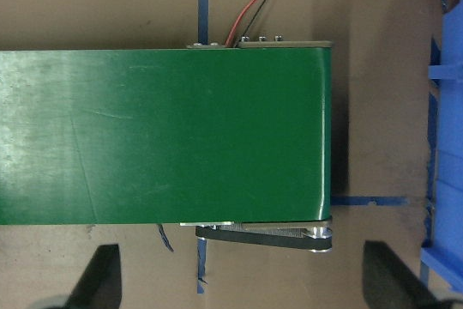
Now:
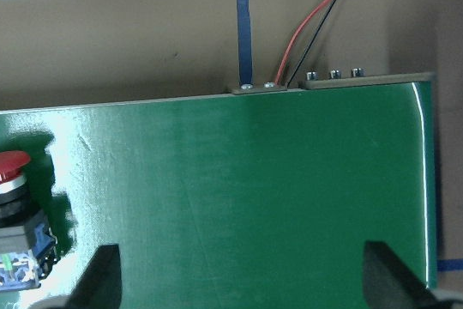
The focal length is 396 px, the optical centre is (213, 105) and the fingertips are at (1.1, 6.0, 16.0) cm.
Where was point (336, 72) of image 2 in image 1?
[263, 37]
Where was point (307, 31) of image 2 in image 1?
[251, 11]
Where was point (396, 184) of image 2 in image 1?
[302, 125]
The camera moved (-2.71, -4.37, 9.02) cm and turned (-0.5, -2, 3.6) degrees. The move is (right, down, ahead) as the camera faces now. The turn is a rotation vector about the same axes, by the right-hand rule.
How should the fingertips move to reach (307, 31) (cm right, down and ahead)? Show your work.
In image 1: (251, 11)
Lens distortion: small
With the camera's turn undone = (251, 11) rotated by (0.5, 2, -3.6) degrees = (259, 4)
Shift in x = 259 - 307 = -48 px
Pixels from centre = 259 - 213 = 46 px
Depth = (focal length * move right - pixels from centre * move ahead) / shift = (396 * (-2.71) - 46 * 9.02) / (-48) = (-1073.16 - 414.92) / (-48) = -1488.08 / (-48) = 31.0 cm
Right of the camera = (x - centre x) * depth / focal length = (307 - 213) * 31.0 / 396 = 7.4 cm
Down from the camera = (y - centre y) * depth / focal length = (31 - 105) * 31.0 / 396 = -5.8 cm
Offset = (right, down, depth) - fingertips = (7.4, -5.8, 31.0) - (1.1, 6.0, 16.0) = (6.3, -11.8, 15.0) cm
Would closing now pinch that exact spot? no
